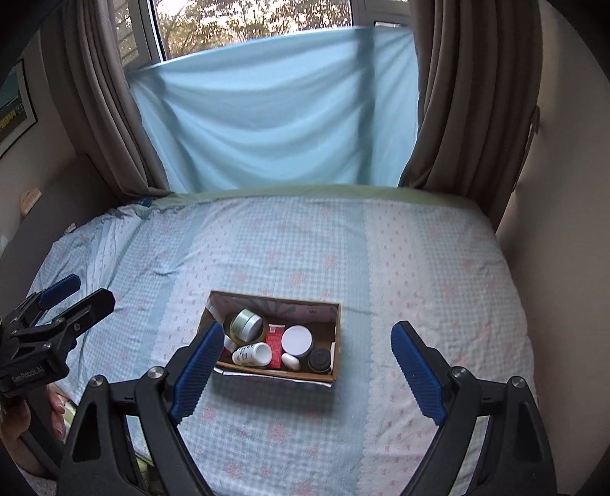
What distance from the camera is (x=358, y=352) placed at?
508mm

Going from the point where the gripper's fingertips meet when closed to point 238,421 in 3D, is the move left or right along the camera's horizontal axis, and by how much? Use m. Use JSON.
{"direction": "left", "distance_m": 0.153}

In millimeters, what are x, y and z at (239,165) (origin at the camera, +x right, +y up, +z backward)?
(-327, 476, -1059)

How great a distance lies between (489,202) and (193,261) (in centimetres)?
117.6

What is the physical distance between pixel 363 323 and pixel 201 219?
69.2cm

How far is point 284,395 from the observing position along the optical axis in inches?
18.17

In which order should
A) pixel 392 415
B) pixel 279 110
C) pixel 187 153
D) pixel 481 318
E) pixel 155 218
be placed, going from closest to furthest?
pixel 392 415 → pixel 481 318 → pixel 279 110 → pixel 155 218 → pixel 187 153

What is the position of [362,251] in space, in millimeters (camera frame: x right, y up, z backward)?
(166, 29, -667)

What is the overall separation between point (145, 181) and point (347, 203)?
97.8cm

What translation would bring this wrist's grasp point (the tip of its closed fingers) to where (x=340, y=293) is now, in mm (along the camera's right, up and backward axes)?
(90, -46, -470)

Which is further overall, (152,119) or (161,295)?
(152,119)

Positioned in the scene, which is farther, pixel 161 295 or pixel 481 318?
pixel 161 295

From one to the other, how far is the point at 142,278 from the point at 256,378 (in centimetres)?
57.6

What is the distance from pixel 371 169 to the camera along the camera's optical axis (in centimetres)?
100.5

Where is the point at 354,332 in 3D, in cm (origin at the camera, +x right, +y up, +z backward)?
(11.9, -17.1, -53.7)

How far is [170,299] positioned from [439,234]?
87.9cm

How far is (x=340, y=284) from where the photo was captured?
0.615m

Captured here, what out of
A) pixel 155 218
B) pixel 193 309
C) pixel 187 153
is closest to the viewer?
pixel 193 309

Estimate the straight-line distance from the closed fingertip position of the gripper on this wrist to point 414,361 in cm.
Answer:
6.3

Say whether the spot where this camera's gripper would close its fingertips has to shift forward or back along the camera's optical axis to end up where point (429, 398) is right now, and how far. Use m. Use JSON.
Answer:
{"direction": "back", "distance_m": 0.058}

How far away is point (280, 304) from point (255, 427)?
29.4 centimetres

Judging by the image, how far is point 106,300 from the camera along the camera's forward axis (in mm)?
128

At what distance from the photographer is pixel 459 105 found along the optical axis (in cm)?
48.3

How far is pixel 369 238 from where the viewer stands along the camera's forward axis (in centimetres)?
69.3

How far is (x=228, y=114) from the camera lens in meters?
0.840

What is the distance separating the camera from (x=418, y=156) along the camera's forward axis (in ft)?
2.386

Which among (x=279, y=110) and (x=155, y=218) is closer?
(x=279, y=110)
